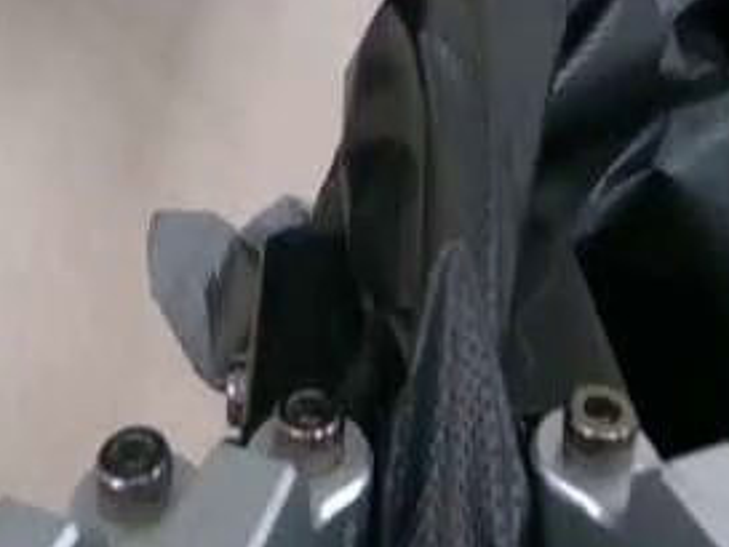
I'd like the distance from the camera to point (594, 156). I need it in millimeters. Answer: ~145 mm
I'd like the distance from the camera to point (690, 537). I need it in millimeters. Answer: ~78 mm
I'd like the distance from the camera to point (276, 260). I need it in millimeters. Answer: ~126 mm
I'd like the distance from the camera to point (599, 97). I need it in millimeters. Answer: ~139 mm
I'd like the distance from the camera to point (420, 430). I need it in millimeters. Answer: ~97 mm
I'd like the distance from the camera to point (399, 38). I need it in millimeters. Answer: ~126 mm
